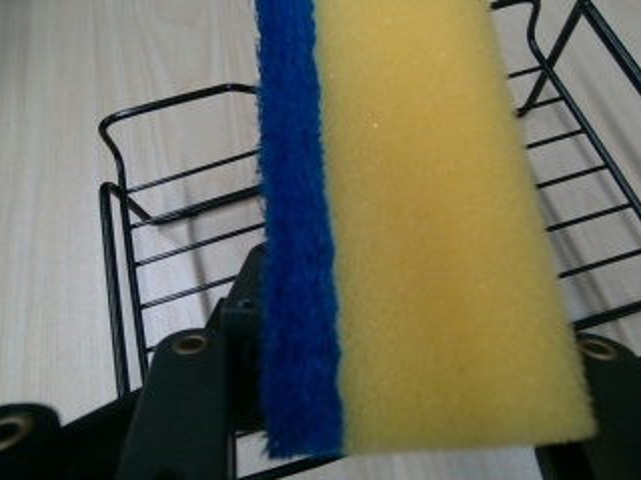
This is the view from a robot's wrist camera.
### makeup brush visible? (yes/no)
no

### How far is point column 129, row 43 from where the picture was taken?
Point column 129, row 43 appears at a camera distance of 0.271 meters.

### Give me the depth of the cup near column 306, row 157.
I can't tell, because I don't see any cup.

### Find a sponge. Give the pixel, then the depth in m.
column 421, row 223, 0.064 meters

